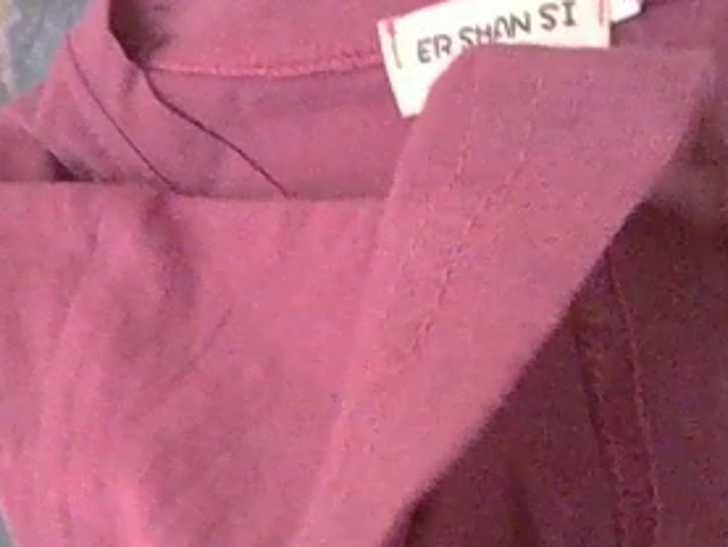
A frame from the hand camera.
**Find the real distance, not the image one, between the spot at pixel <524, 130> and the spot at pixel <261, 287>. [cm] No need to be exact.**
That's roughly 7 centimeters.

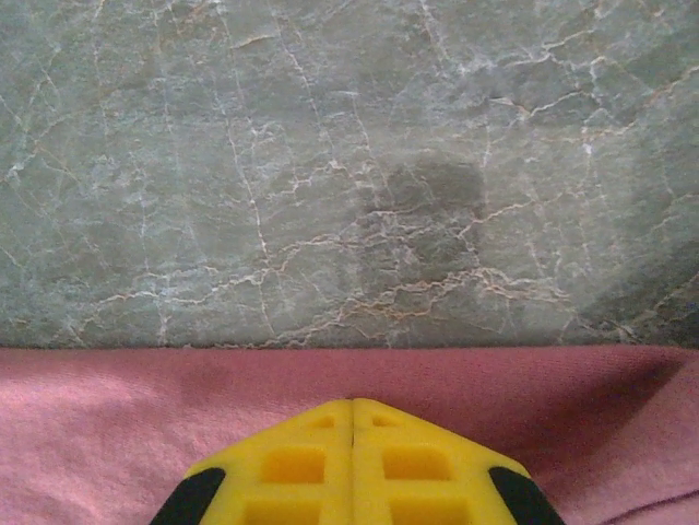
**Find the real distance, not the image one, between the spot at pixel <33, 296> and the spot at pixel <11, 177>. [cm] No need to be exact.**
That's roughly 3 centimeters.

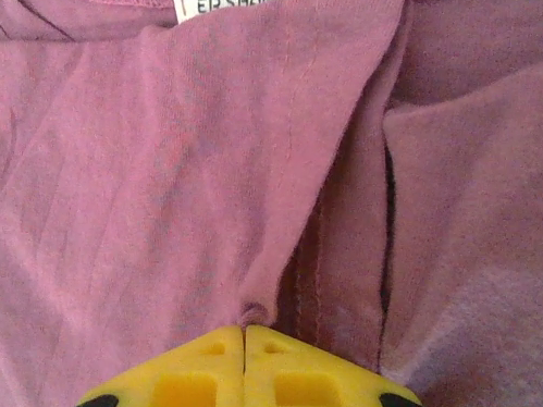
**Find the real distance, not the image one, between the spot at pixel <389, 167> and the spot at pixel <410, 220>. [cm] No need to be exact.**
That's roughly 1 centimeter.

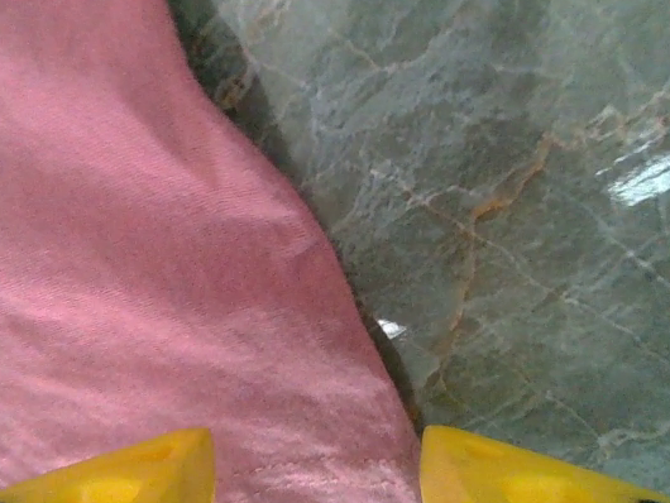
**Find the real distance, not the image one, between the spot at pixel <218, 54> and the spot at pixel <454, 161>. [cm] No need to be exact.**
That's roughly 4 centimeters.

